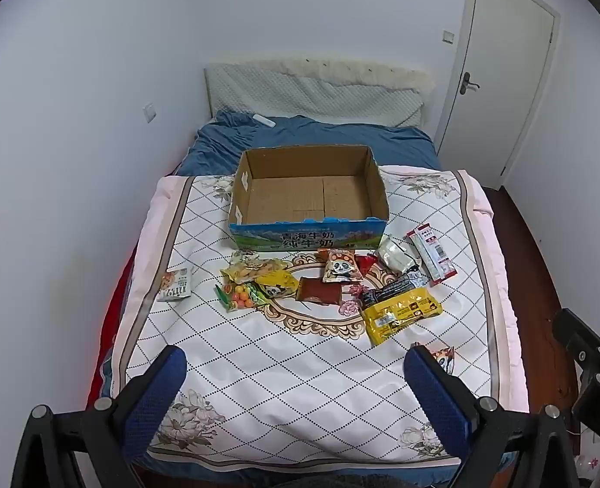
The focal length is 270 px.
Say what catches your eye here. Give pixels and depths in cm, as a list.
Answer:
- cardboard box (310, 195): 69.2 cm
- bed (293, 386): 40.8 cm
- small carton (176, 284): 52.3 cm

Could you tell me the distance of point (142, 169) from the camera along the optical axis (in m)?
1.01

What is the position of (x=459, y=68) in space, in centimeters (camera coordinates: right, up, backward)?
(106.4, 120.6, -126.6)

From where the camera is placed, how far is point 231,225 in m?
0.52

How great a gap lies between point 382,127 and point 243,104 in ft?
3.04

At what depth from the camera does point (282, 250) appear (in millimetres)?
588

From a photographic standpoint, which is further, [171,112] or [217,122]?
[217,122]

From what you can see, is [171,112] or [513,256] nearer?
[171,112]

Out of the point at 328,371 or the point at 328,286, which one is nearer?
the point at 328,371

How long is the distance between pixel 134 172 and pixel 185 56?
810 mm

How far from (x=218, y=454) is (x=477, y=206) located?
843mm

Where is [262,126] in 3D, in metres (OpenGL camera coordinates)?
(-0.231, 0.754, -1.577)

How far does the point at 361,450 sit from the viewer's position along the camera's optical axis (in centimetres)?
36.5

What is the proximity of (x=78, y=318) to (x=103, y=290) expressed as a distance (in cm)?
16.8

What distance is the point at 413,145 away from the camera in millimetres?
1450

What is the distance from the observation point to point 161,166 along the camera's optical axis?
1166mm

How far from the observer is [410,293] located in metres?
0.48

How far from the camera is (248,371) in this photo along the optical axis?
415 mm
